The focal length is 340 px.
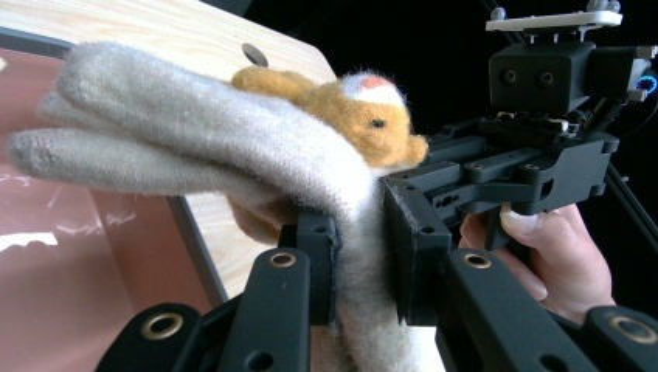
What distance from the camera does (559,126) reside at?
16.6 cm

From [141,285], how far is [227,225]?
0.360ft

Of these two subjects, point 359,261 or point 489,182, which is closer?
point 359,261

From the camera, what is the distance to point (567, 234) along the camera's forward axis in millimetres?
169

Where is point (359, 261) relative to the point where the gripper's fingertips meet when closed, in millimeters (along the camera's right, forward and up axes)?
(-2, -25, -12)

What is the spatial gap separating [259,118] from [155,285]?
7.04 inches

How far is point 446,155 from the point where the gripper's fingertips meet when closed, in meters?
0.08

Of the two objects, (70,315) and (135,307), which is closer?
(70,315)

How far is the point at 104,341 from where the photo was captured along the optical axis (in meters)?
0.21

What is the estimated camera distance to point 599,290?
0.18 metres

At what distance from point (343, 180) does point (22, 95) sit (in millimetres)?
227

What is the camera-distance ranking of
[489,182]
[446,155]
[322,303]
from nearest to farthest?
[322,303] → [489,182] → [446,155]

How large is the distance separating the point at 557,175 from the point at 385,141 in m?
0.09

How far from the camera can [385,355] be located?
0.269 ft

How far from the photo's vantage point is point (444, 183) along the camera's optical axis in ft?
0.46

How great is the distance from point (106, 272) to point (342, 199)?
0.707 feet

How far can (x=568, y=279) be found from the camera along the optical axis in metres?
0.18

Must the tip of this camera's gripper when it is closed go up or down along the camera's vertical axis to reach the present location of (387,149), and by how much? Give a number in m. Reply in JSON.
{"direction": "up", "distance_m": 0.021}

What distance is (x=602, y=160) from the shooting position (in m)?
0.16

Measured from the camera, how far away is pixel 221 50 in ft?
1.53

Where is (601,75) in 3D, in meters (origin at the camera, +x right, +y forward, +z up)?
(0.133, 0.164, 0.055)

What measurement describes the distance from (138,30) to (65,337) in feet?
1.04

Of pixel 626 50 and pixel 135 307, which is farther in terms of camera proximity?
pixel 135 307

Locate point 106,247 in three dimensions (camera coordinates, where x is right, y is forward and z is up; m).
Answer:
(-0.158, 0.237, -0.043)

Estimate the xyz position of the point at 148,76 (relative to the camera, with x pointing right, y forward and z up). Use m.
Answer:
(-0.046, 0.085, 0.028)

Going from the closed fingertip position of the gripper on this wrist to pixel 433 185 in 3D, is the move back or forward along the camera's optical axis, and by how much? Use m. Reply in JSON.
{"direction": "forward", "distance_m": 0.024}

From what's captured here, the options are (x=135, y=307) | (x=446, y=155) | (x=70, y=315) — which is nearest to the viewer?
(x=446, y=155)
